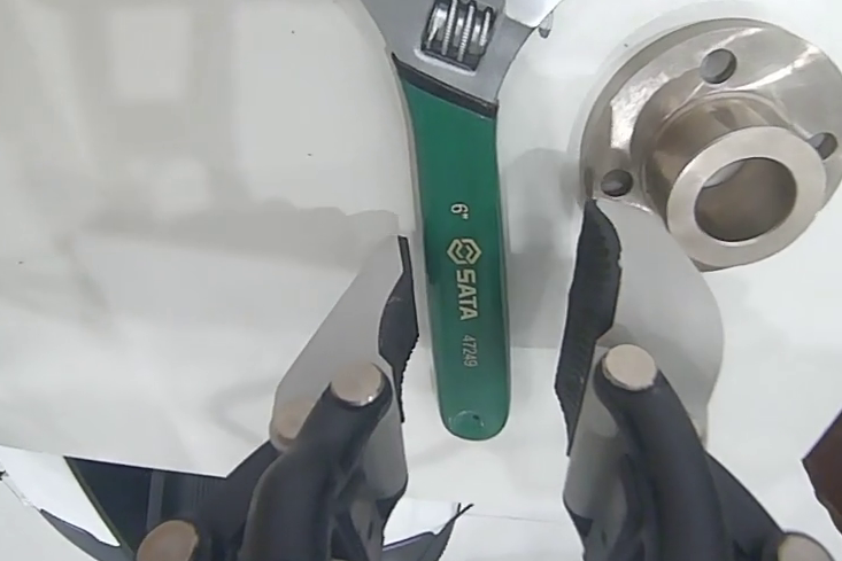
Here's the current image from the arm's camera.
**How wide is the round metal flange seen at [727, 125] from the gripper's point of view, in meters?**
Around 0.047 m across.

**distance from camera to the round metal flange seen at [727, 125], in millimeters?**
I'd say 97 mm.

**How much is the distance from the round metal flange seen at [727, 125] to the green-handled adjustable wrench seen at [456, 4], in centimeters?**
approx 5.3 cm

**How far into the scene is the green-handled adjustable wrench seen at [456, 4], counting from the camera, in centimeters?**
I'd say 9.6 cm.

